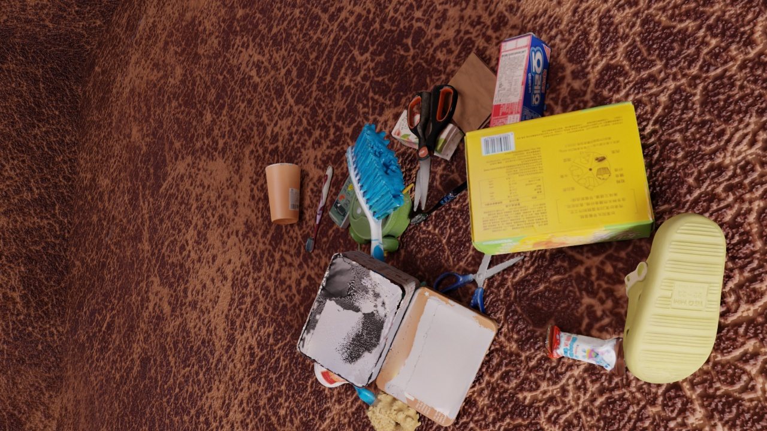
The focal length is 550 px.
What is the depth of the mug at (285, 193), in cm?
121.2
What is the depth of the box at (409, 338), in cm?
82.4
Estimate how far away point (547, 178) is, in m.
0.66
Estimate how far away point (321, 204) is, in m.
1.14
